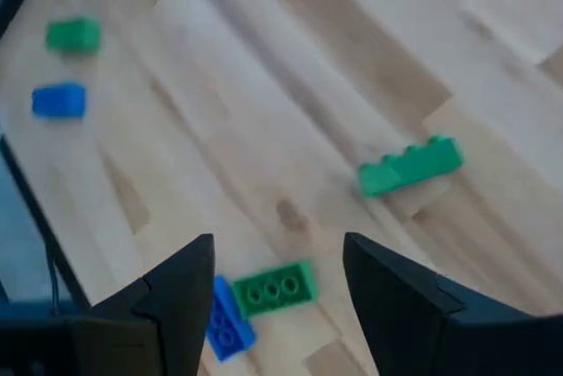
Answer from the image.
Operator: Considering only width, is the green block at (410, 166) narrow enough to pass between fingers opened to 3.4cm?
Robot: yes
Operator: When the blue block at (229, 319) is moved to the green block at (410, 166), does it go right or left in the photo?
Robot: right
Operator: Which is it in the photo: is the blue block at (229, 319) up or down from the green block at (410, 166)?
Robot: down
